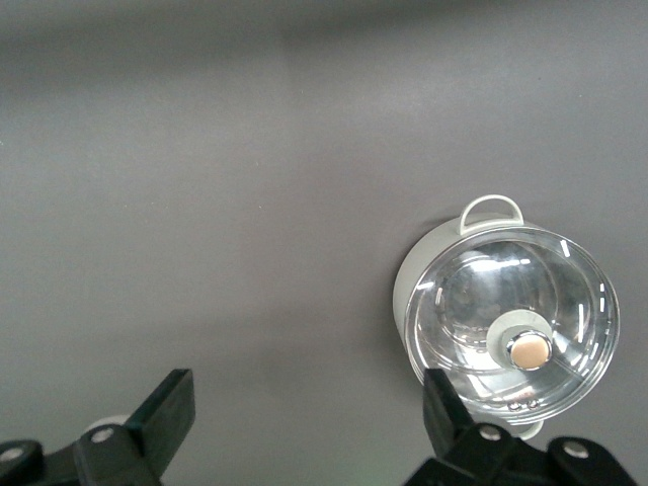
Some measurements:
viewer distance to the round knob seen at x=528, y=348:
15.4in
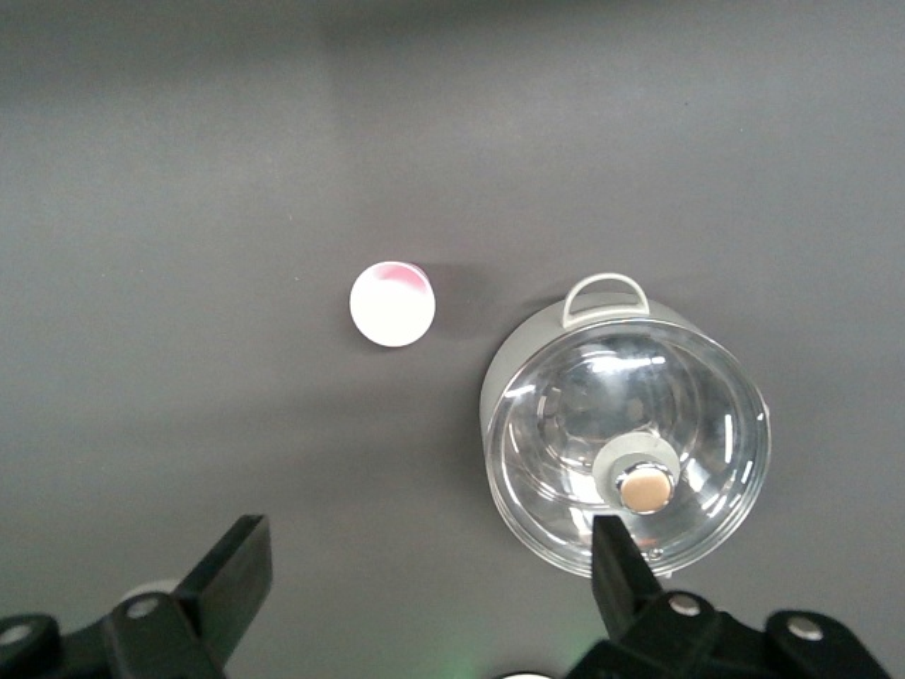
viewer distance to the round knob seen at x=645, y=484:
16.1in
